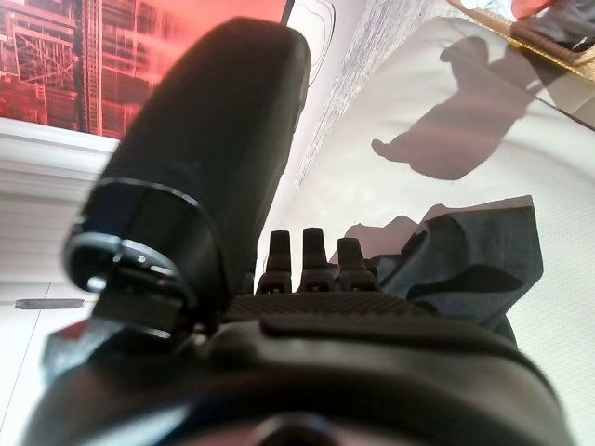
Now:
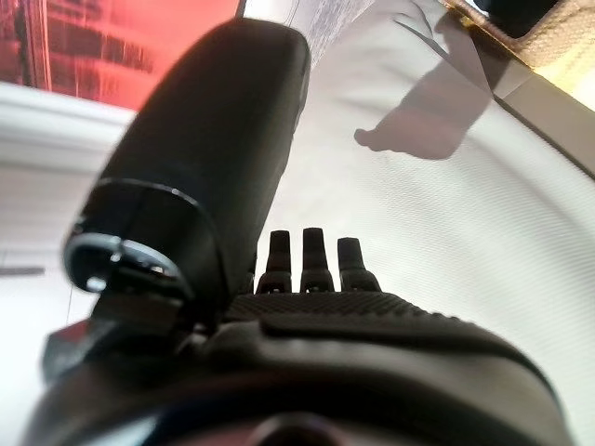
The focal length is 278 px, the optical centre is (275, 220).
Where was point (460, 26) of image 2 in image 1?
[511, 47]
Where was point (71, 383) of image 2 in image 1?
on the gripper
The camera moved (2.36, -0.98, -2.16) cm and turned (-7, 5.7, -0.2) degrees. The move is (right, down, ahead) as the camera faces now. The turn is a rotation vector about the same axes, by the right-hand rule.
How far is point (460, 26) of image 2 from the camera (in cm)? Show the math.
In image 1: (511, 47)
Lens distortion: small
With the camera's turn undone = (511, 47) rotated by (7, -5.7, 0.2) degrees = (485, 13)
Shift in x = 485 - 460 = 25 px
Pixels from centre = 485 - 275 = 210 px
Depth = (focal length · move right - pixels from centre · move ahead) / shift = (278 · 2.36 - 210 · (-2.16)) / 25 = (656.08 - (-453.6)) / 25 = 1109.68 / 25 = 44.4 cm
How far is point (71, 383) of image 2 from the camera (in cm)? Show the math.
In image 1: it moves with the camera, so can't triangulate
Depth ≈ 5.1 cm
